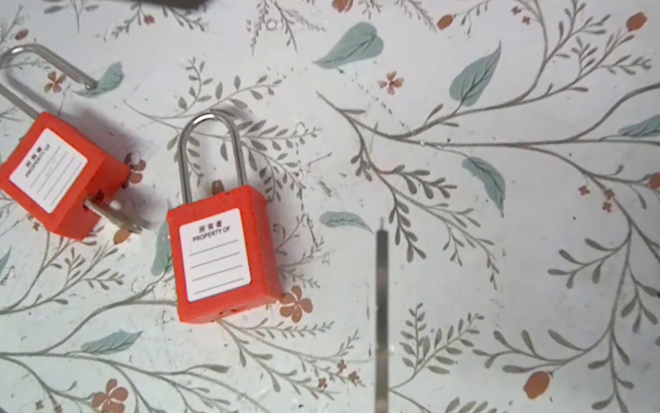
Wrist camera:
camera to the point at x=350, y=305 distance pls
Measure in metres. 0.238m.
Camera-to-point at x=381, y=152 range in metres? 0.248m.
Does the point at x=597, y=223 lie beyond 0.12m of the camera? Yes.
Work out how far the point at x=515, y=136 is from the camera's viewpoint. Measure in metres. 0.234m.
